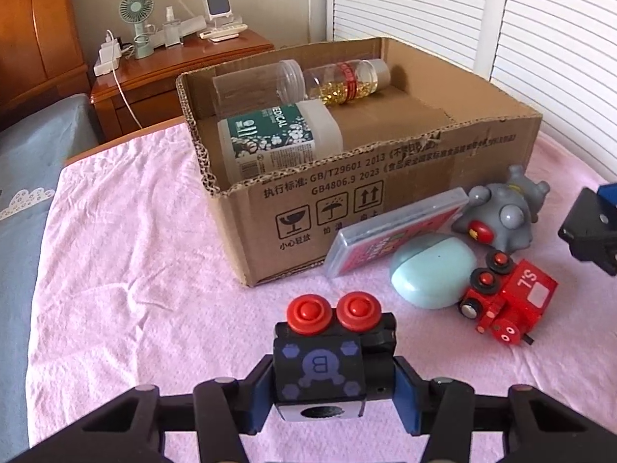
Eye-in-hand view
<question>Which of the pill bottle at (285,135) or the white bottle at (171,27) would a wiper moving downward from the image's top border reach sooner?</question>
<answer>the white bottle</answer>
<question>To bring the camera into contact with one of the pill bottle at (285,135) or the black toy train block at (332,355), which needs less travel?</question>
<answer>the black toy train block</answer>
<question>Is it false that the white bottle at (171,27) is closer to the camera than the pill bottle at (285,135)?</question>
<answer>yes</answer>
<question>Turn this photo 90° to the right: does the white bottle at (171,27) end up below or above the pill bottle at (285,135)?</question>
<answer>above</answer>
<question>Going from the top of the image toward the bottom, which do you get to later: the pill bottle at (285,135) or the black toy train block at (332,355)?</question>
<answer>the black toy train block</answer>
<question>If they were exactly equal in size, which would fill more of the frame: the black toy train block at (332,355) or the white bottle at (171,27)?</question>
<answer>the black toy train block</answer>
